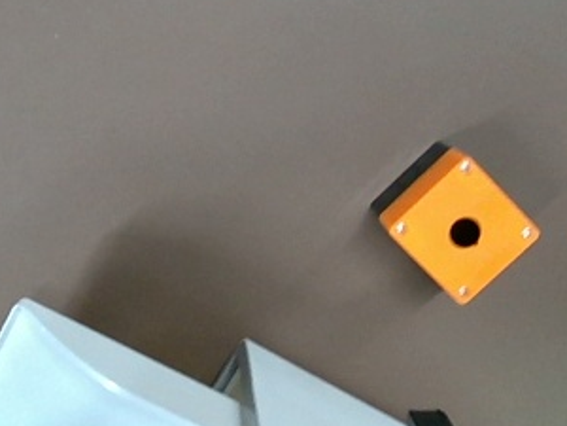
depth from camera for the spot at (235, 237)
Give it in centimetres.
It's 54.8 centimetres away.
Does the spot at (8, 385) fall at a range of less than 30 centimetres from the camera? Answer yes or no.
no
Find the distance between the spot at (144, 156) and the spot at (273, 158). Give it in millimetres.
Straight line: 93 millimetres.
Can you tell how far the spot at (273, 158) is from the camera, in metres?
That's 0.534 metres.
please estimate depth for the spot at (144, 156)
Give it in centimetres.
The spot at (144, 156) sits about 52.5 centimetres away.
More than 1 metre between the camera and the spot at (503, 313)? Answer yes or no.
no
